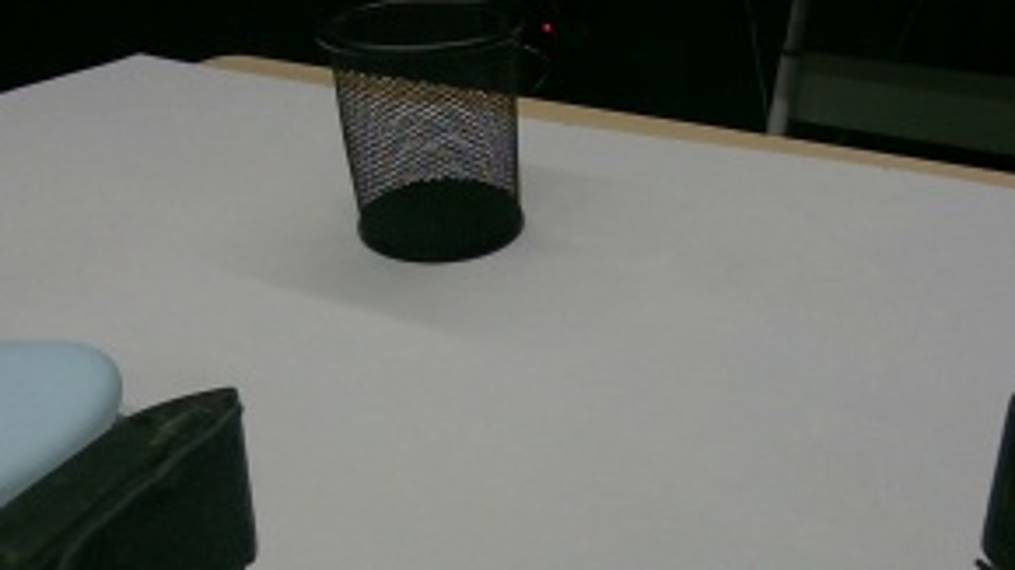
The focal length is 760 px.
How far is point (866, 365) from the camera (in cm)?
29.3
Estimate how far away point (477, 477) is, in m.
0.244
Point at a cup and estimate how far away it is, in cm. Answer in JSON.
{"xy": [421, 50], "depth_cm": 29.5}
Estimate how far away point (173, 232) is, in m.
0.381
